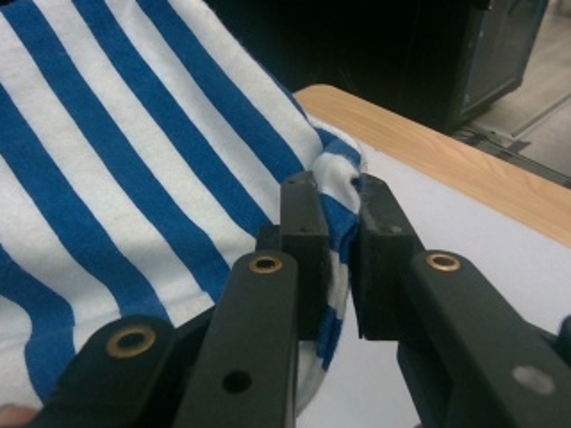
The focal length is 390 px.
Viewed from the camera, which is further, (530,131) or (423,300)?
(530,131)

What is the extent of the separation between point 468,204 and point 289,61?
1.245 meters

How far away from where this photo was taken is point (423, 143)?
440 millimetres

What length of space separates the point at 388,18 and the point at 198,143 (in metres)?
1.312

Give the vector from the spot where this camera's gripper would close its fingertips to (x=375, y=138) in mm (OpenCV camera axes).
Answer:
(94, -96, 345)

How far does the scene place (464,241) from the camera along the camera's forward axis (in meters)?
0.302

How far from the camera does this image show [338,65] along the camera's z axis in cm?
148.6

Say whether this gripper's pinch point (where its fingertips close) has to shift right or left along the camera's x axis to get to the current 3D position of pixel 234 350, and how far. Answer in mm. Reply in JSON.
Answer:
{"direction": "left", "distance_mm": 21}

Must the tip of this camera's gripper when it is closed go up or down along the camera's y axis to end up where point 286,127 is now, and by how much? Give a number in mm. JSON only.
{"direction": "up", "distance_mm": 35}

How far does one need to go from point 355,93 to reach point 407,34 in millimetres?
322

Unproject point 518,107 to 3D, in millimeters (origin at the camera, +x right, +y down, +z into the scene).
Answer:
(1112, -506, 1791)

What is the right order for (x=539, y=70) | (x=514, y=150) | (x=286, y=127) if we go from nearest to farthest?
(x=286, y=127) → (x=514, y=150) → (x=539, y=70)

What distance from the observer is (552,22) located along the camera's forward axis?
2622mm

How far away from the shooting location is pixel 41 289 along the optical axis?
12.2 cm

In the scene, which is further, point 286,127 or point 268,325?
point 286,127

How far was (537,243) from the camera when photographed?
11.54 inches

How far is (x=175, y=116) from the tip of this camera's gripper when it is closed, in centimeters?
6.8

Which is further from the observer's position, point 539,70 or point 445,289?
point 539,70

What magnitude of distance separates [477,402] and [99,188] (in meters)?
0.119

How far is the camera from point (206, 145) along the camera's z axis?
134 millimetres

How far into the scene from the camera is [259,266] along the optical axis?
73 millimetres

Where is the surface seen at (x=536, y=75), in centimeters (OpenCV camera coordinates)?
(136.1, -75.0, 202.9)

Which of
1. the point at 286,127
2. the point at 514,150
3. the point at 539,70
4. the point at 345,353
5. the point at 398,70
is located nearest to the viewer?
the point at 286,127

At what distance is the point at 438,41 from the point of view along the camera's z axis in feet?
4.127

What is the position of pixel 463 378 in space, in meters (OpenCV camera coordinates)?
(0.024, 0.022, 0.051)

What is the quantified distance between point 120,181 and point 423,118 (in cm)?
150.4

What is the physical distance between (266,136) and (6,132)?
0.080m
